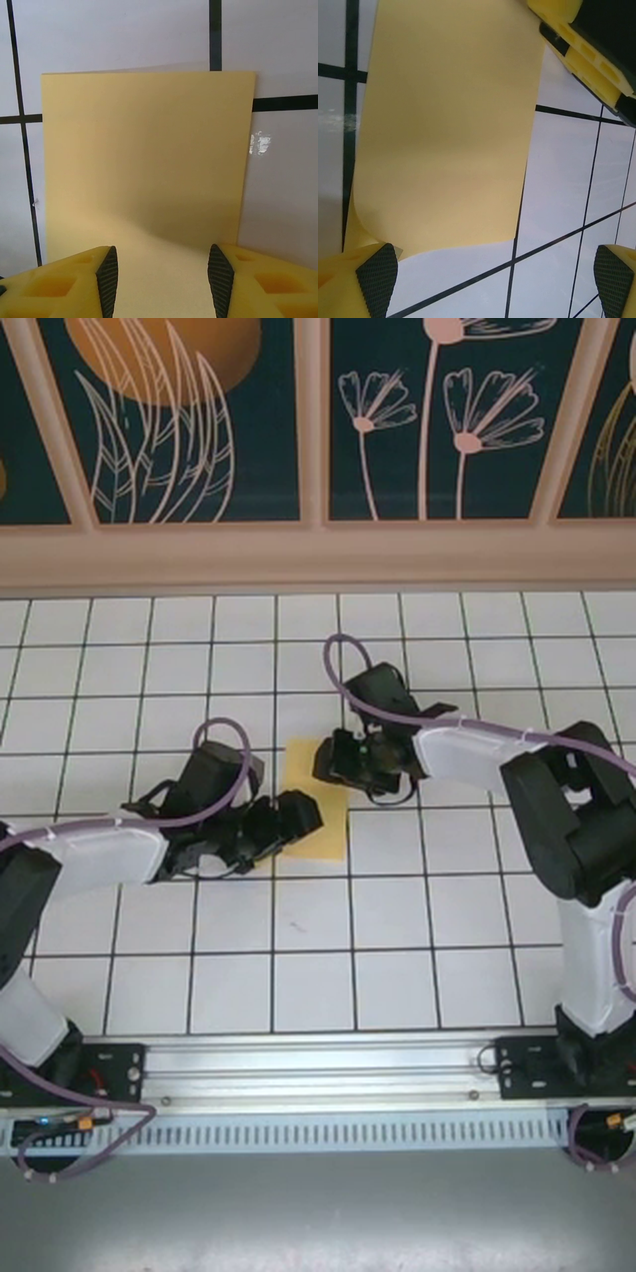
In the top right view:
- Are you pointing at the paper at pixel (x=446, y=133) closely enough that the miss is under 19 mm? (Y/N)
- N
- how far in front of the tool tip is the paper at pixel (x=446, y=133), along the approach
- roughly 4.1 cm
